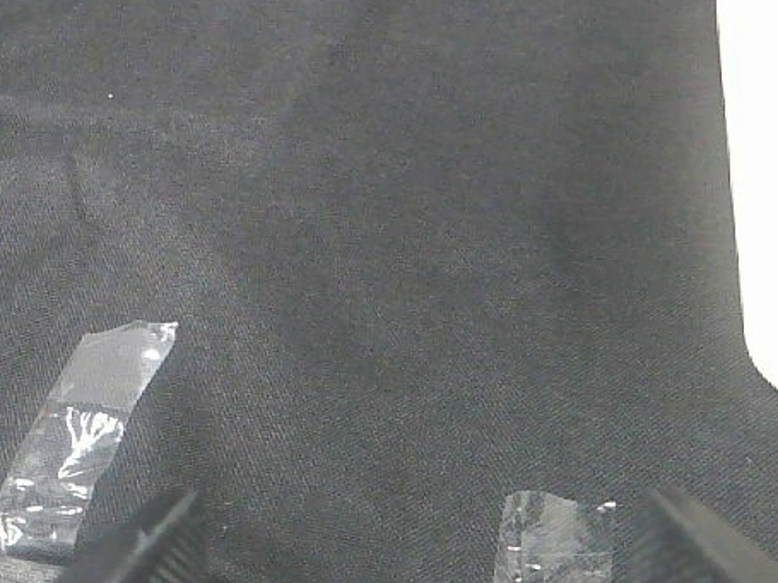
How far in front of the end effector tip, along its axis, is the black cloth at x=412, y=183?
around 33.7cm
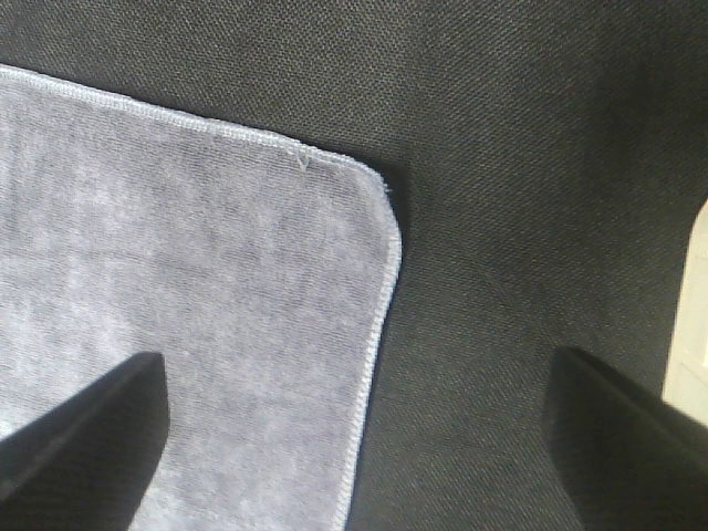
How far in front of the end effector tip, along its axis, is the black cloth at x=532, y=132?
around 12.7cm
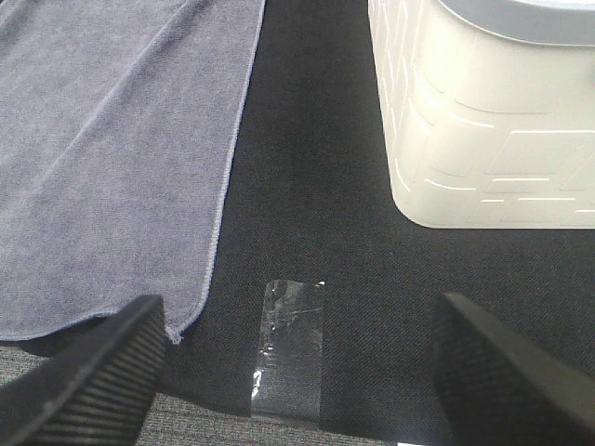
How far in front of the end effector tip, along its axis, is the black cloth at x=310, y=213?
around 25.1cm
